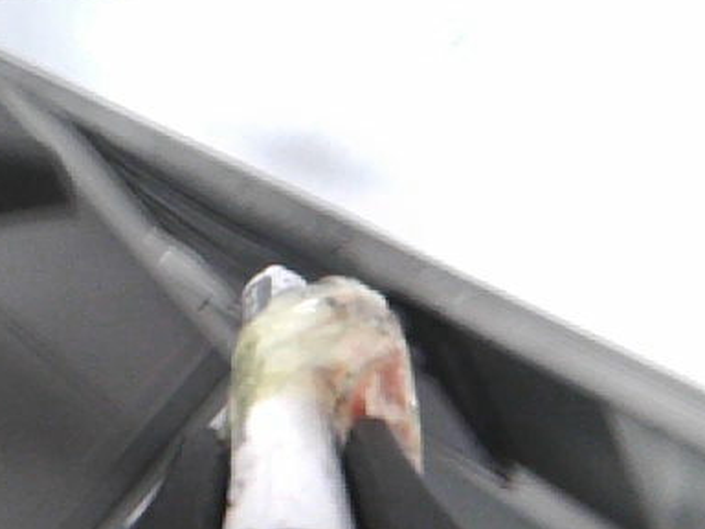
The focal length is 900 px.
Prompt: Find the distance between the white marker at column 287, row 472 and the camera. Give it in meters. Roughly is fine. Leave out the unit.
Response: 0.09

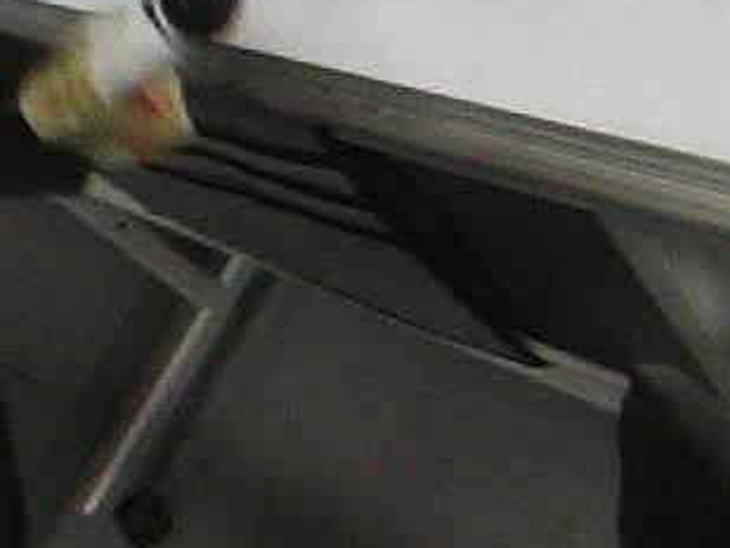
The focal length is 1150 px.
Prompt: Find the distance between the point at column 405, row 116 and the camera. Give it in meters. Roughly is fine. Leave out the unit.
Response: 0.36

